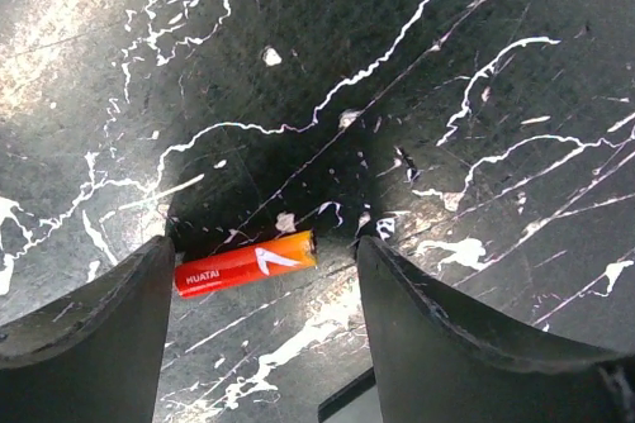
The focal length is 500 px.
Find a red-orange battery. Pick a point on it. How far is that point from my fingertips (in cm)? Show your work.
Where the fingertips would meet: at (267, 250), depth ≈ 14.9 cm
Red-orange battery: at (287, 255), depth ≈ 14.5 cm
Forward = object depth - fingertip depth = 14.5 - 14.9 = -0.4 cm
Right of the fingertips ≈ 0.6 cm
Down from the fingertips ≈ 0.1 cm
Total distance = √(forward² + right² + down²) = √((-0.4)² + 0.6² + 0.1²) = 0.7 cm
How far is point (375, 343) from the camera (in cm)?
12.3
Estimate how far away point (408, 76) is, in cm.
13.4
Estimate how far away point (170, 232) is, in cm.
15.3
